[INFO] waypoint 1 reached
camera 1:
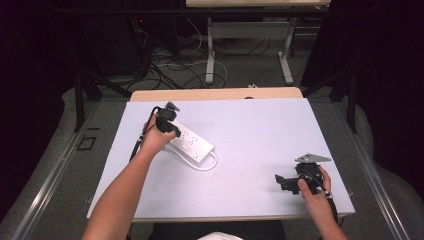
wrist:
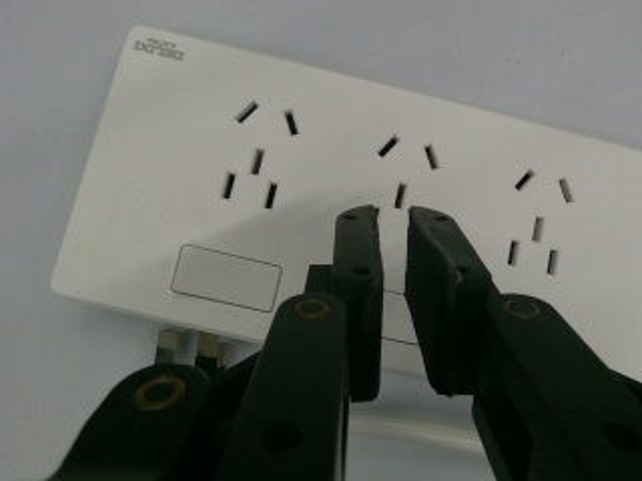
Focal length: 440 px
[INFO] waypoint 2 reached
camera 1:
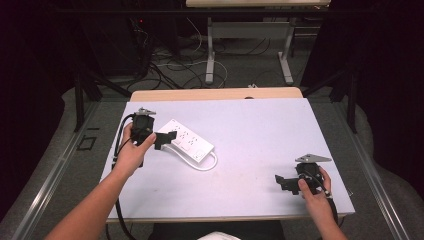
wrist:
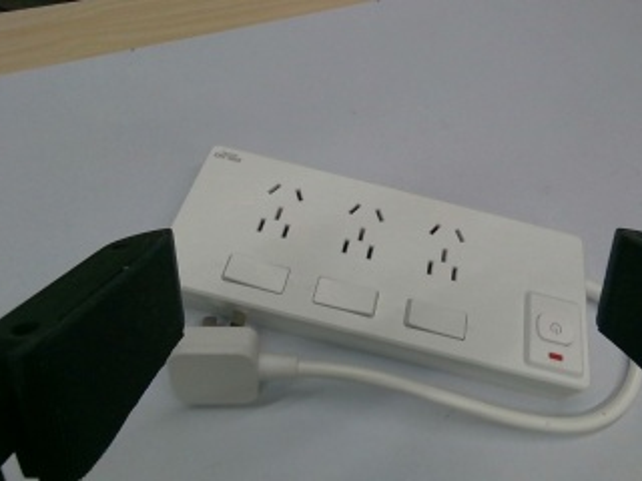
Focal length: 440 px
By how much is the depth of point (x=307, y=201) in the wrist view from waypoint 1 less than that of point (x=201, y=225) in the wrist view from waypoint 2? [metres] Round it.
0.09

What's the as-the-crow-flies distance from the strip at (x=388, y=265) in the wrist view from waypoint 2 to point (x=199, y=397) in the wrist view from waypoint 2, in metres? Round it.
0.11

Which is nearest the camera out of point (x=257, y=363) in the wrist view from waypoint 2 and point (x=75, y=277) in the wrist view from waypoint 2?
point (x=75, y=277) in the wrist view from waypoint 2

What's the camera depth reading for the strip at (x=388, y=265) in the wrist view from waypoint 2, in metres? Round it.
0.22

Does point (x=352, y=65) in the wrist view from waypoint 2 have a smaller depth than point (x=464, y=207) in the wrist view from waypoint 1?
no

